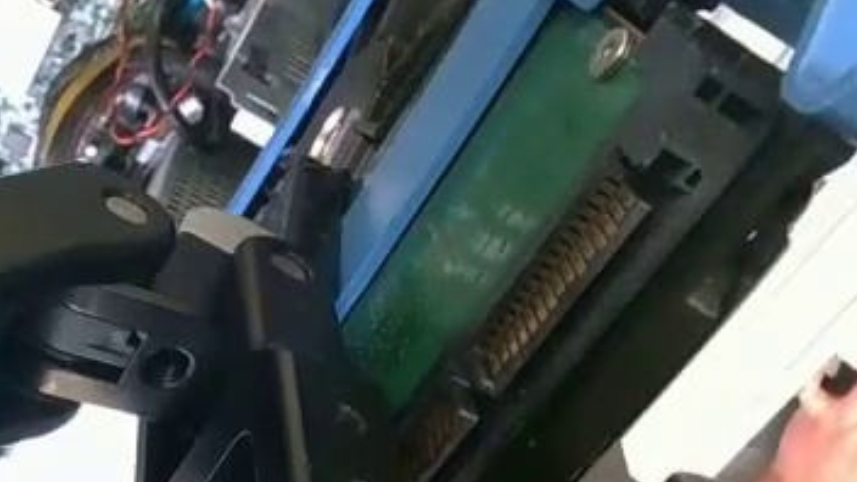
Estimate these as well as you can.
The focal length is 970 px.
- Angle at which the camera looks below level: 61 deg
